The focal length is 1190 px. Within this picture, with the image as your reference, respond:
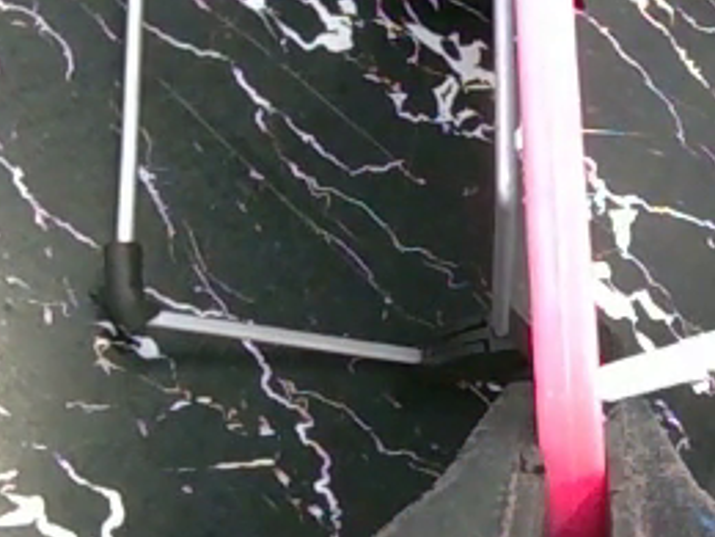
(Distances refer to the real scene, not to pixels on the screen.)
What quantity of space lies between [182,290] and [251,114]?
67mm

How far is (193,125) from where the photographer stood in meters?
0.397

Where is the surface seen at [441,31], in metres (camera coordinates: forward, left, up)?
(0.448, -0.033, 0.088)

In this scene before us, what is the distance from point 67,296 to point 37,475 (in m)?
0.052

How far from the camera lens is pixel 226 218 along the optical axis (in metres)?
0.390

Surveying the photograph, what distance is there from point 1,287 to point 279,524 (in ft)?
0.339

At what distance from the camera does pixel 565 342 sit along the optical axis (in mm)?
117

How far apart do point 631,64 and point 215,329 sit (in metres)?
0.214

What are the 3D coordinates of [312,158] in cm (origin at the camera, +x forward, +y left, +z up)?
(40.9, 1.3, 3.7)

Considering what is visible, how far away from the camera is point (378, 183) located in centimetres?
41.4

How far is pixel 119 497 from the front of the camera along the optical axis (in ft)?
1.145

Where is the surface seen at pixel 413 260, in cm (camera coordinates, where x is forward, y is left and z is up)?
(41.0, -2.1, 0.3)

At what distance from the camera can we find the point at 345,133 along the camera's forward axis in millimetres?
416

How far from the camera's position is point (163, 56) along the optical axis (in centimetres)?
40.1

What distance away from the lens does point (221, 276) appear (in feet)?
1.257

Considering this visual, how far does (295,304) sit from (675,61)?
208 mm

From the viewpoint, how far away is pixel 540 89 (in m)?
0.125

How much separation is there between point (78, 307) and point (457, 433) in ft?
0.406
